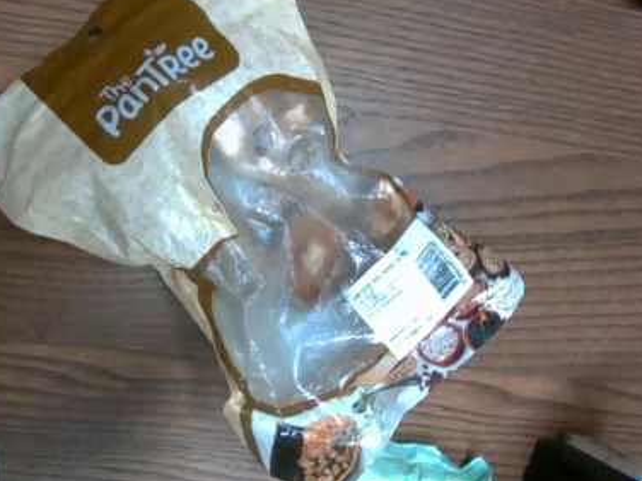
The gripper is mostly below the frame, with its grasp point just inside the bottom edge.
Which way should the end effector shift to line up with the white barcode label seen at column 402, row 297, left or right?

Should be right.

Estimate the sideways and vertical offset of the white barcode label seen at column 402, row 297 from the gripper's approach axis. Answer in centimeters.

Go 6.2 centimeters right and 4.2 centimeters down.

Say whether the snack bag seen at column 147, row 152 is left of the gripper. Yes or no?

Yes

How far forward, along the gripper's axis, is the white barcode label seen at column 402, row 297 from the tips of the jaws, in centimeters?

Close to 13.2 centimeters.

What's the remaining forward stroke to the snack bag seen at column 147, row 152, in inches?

Approx. 5.0 inches.

